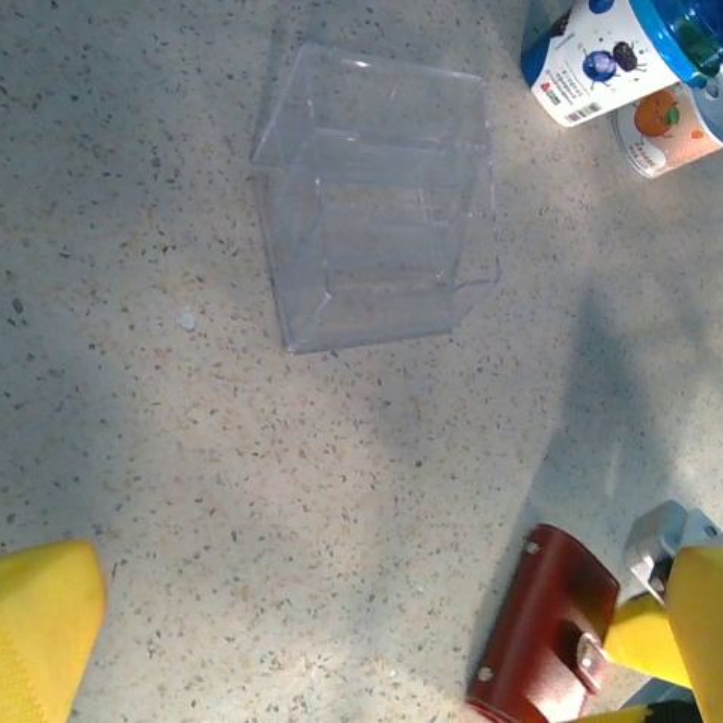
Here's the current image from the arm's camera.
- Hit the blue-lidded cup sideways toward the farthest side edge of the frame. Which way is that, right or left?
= left
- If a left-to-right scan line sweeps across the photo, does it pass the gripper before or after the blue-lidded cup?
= before
